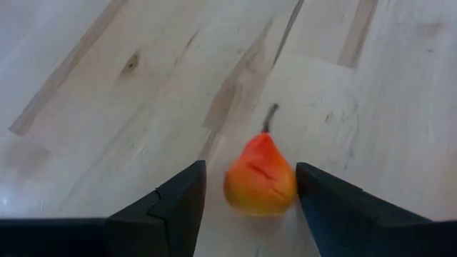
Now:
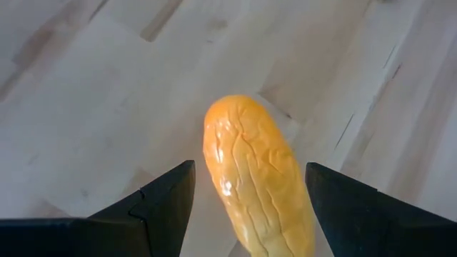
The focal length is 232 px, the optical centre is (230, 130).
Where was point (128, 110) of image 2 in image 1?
[361, 162]
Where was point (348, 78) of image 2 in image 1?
out of view
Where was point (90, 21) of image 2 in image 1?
[274, 63]
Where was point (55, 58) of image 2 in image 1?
[247, 113]
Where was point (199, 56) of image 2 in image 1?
[425, 71]
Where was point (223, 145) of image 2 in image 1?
out of view
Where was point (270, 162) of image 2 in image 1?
out of view
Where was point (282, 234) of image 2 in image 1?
out of view
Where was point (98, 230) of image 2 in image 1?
on the gripper
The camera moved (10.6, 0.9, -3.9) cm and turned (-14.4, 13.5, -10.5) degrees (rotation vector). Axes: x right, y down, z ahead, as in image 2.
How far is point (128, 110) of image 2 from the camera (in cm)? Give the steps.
In image 1: (361, 162)
Lens distortion: small
With the camera's turn undone = (361, 162) rotated by (14.4, -13.5, 10.5) degrees = (293, 119)
Parallax in x = 293 − 128 = 165 px
Pixels from centre = 293 − 230 = 63 px
Depth = (focal length × move right − pixels from centre × move ahead) ÷ parallax = (232 × 10.6 − 63 × (-3.9)) ÷ 165 = (2459.2 − (-245.7)) ÷ 165 = 2704.9 ÷ 165 = 16.4 cm
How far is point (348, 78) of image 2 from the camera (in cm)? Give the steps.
In image 1: out of view, so can't triangulate
Estimated depth ≈ 19.6 cm
